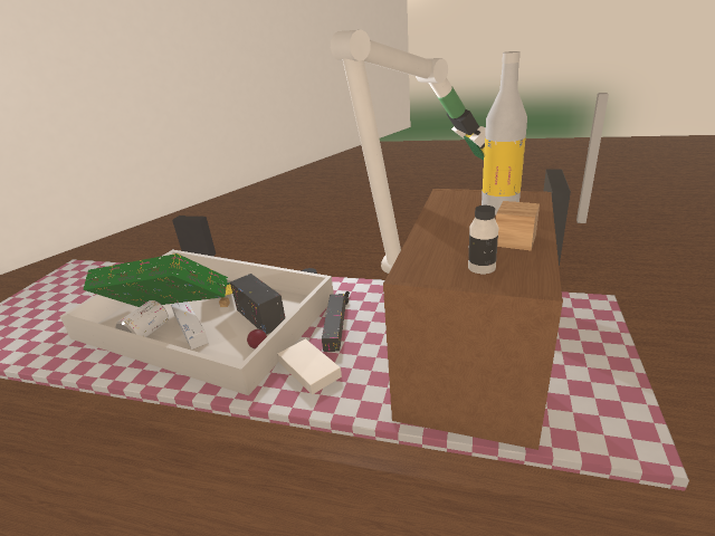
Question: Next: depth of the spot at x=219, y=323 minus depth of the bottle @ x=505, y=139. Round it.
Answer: 0.4 m.

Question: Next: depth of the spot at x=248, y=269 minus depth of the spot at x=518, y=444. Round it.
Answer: 0.6 m.

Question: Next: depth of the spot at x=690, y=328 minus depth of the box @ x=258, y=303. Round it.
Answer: 0.9 m.

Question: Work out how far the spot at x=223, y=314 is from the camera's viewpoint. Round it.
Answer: 1.3 m.

